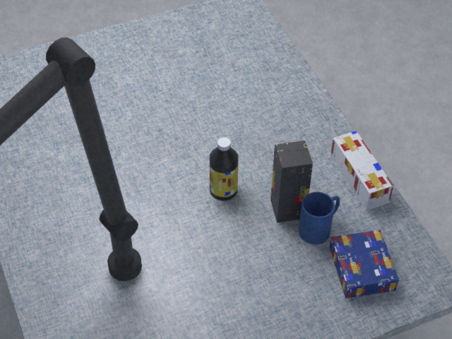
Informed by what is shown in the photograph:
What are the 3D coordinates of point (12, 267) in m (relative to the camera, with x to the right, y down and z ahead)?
(-0.492, 0.225, 2.004)

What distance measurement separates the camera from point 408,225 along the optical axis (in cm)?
209.0

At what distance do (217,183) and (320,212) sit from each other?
0.25 m

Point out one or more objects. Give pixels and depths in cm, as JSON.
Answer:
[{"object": "bottle", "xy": [223, 171], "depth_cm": 204.6}, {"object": "box", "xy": [290, 179], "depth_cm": 197.2}]

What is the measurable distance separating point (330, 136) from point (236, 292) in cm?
53.7

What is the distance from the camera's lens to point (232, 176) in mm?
2072

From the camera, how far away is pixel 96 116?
1569 mm

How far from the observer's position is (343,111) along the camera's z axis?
331.2 cm

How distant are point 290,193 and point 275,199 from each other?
63 mm

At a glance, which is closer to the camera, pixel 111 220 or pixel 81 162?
pixel 111 220

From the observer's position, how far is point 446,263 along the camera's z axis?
6.631ft

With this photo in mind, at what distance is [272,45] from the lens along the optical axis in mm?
2496

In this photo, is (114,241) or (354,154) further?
(354,154)

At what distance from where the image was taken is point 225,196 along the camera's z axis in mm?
2121

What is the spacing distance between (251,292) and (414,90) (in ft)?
5.52

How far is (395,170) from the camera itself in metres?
3.12

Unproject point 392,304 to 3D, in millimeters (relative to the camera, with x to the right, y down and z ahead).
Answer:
(373, 302, 1951)

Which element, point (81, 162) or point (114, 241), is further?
point (81, 162)
